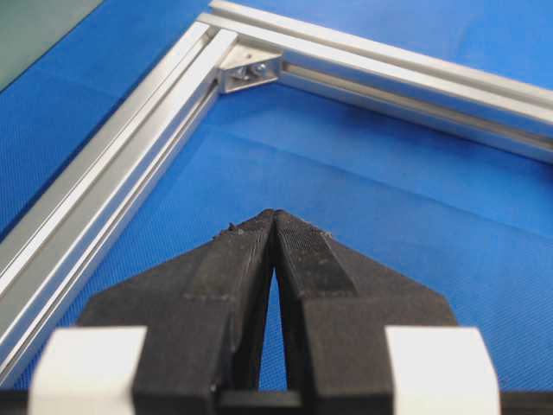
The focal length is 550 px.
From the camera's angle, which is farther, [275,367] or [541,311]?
[541,311]

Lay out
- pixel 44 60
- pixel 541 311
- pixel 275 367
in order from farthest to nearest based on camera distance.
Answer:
pixel 44 60 > pixel 541 311 > pixel 275 367

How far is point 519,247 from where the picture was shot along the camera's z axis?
0.876ft

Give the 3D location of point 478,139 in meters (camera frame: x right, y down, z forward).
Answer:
(0.119, -0.036, 0.308)

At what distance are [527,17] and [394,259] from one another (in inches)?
9.97

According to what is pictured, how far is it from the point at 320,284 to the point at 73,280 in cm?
18.0

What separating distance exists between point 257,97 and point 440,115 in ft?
0.346

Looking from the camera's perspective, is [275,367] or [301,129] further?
[301,129]

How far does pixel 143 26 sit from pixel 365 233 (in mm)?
213

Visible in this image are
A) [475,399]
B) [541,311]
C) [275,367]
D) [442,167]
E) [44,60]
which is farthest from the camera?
[44,60]

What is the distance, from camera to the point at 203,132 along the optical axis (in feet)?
1.004

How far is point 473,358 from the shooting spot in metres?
0.064

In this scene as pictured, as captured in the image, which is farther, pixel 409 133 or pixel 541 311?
pixel 409 133

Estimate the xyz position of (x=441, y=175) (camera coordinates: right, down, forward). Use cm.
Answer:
(9.4, -1.5, 29.5)

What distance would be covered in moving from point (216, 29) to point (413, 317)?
11.36 inches

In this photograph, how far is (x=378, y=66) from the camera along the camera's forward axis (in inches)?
11.99

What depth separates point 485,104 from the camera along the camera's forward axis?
288 mm

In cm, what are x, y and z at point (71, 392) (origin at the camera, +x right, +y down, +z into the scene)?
(-2.2, 2.1, 6.1)

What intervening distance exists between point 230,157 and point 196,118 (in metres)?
0.031

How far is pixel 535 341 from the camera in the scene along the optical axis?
23.6 centimetres

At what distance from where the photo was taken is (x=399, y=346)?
0.066 m

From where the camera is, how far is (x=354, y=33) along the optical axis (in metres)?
0.377

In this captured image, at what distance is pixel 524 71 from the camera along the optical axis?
0.359m
